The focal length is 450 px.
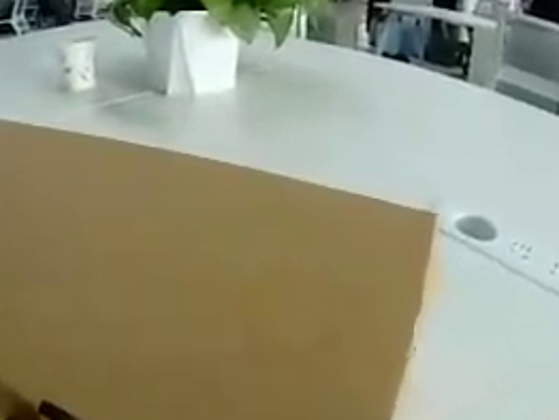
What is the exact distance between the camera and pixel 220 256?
0.143 m

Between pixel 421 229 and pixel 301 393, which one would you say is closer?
pixel 301 393

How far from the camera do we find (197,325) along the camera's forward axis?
11.9cm

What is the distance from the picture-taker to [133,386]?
99mm

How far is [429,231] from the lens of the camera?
0.167 meters

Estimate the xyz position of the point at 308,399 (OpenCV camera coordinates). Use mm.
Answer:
(8, 45, 102)

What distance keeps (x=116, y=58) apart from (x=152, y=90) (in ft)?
0.941

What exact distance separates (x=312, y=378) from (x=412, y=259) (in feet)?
0.206

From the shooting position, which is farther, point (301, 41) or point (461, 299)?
point (301, 41)

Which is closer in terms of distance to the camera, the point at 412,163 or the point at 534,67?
the point at 412,163

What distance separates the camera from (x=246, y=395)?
0.334 feet

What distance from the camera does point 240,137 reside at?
1.626 feet

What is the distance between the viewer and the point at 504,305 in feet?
0.934

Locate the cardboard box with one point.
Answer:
[133, 310]

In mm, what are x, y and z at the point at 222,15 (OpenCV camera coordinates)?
(-62, -238, 513)

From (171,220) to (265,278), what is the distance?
0.145 ft

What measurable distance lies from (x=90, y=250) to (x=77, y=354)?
4.5 cm

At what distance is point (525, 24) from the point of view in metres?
1.869
